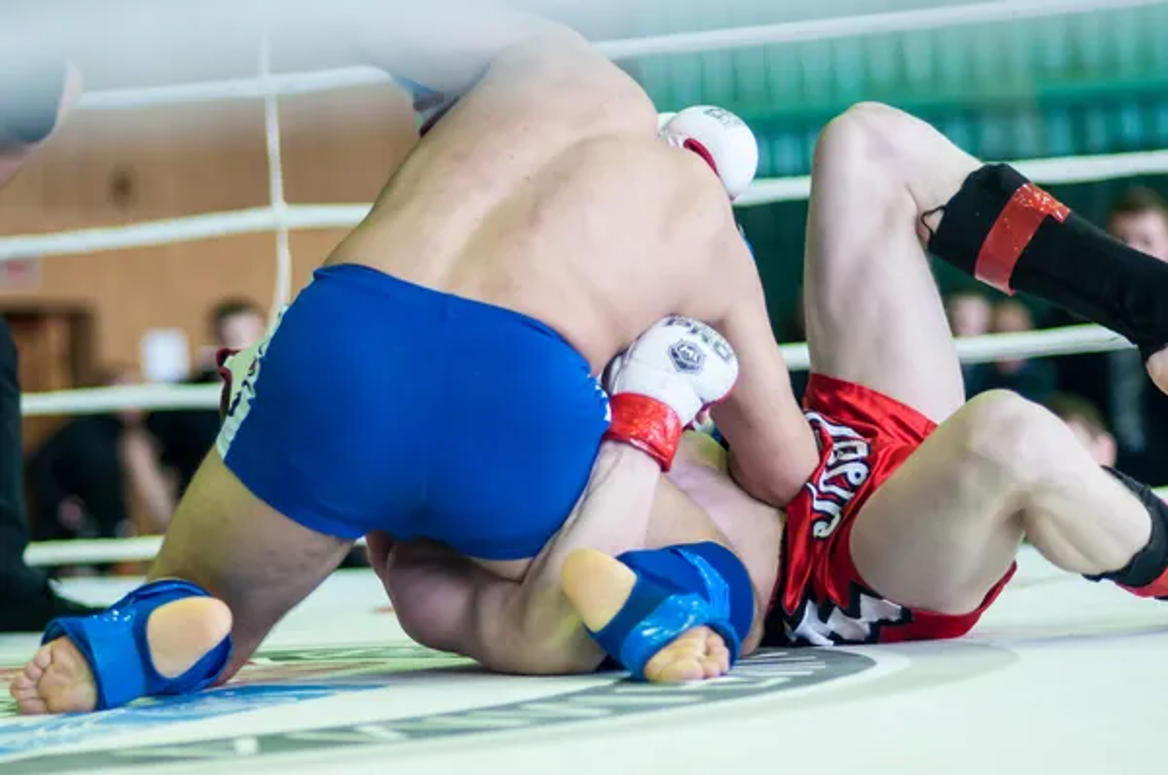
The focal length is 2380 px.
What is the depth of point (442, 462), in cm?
270.4
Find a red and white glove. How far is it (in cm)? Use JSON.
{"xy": [666, 384], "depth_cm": 282.7}
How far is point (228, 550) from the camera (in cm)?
280.0
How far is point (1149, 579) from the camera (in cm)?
283.1
